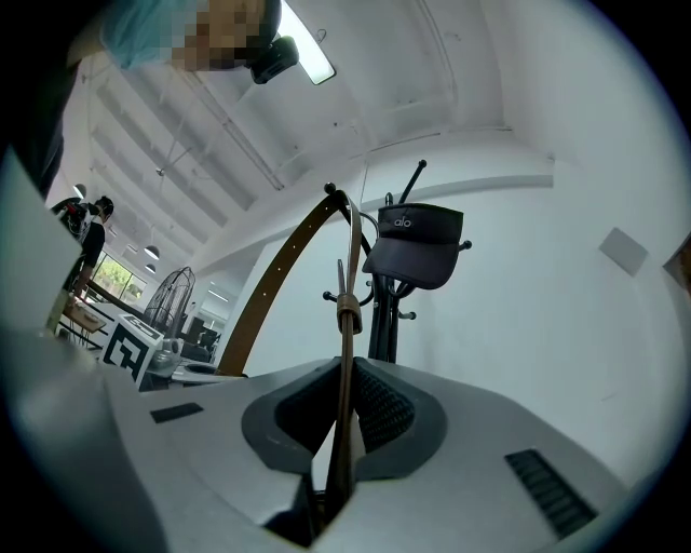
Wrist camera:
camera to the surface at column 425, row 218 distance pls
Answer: Around 22.2 cm.
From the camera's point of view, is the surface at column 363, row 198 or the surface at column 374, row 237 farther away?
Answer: The surface at column 363, row 198, I'd say.
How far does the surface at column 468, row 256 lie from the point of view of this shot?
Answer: It's roughly 58.1 cm from the lens.
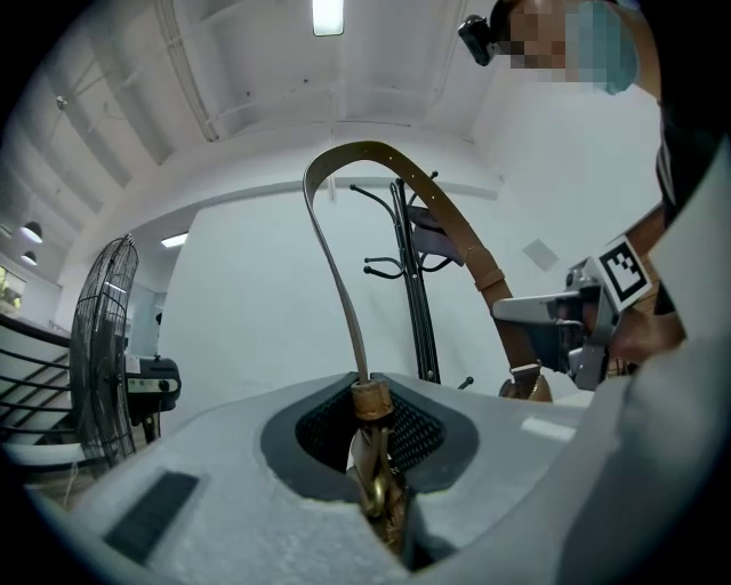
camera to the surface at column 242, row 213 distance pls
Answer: Around 92.3 cm.
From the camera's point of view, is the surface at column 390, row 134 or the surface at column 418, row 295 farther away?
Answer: The surface at column 390, row 134, I'd say.
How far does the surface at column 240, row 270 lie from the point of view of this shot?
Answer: It's roughly 77.5 cm from the lens.
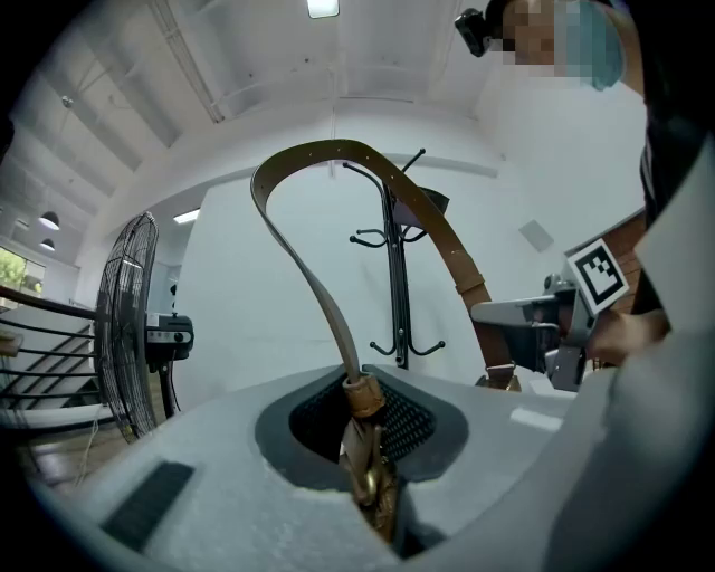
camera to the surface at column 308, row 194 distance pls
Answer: Around 93.3 cm.
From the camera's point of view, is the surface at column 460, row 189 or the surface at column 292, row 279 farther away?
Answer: The surface at column 460, row 189, I'd say.
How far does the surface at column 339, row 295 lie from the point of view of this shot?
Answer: It's roughly 76.6 cm from the lens.
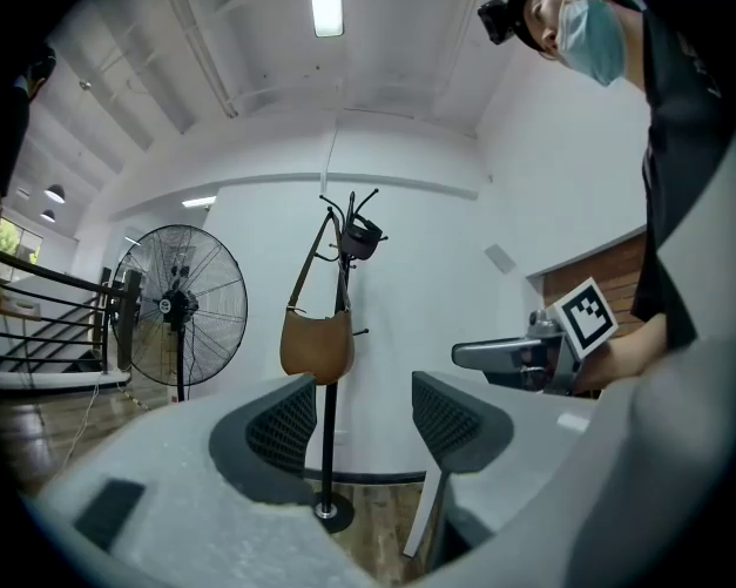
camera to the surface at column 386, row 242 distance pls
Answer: Around 115.9 cm.
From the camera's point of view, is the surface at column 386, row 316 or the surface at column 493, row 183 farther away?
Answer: The surface at column 493, row 183, I'd say.
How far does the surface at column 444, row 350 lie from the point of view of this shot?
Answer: It's roughly 103.9 cm from the lens.
